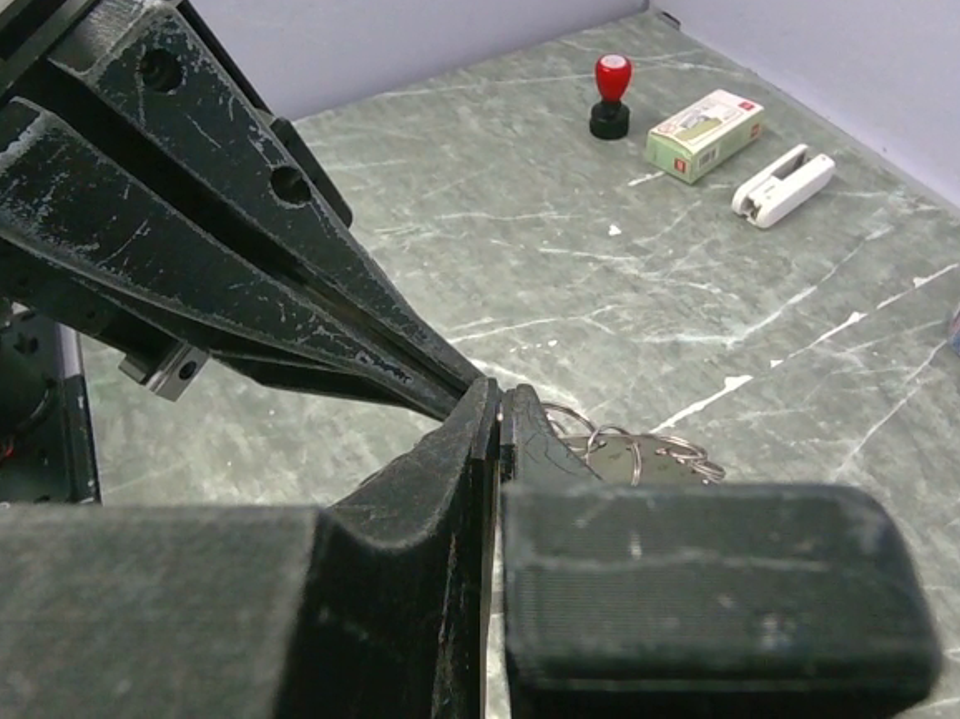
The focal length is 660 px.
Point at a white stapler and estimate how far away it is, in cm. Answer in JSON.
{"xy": [786, 183], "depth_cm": 56.9}
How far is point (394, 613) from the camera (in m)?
0.047
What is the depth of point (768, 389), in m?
0.467
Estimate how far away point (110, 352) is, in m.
0.508
